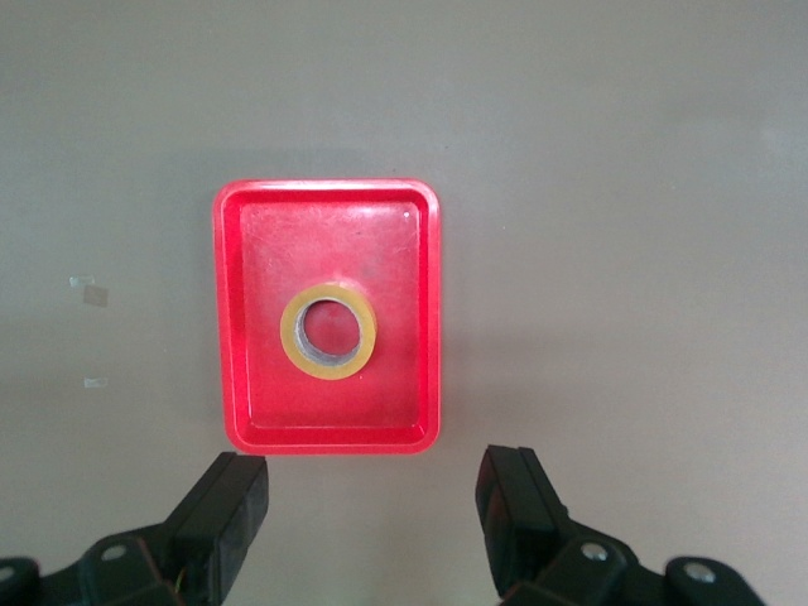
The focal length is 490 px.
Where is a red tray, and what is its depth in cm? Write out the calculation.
Location: (287, 236)
Edges: (326, 181), (329, 453)
Size in the image = sqrt((329 - 326)**2 + (453 - 181)**2) = 272 px
Real size ~ 33.0 cm
Depth = focal length * real size / size in the image = 490 * 33.0 / 272 = 59.4 cm
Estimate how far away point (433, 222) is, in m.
0.569
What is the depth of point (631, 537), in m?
0.653
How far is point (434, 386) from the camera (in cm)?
60.1
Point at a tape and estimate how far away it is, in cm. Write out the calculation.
Location: (330, 366)
Edges: (328, 283), (328, 379)
Size in the image = 379 - 283 = 96 px
Real size ~ 11.2 cm
Depth = focal length * real size / size in the image = 490 * 11.2 / 96 = 57.2 cm
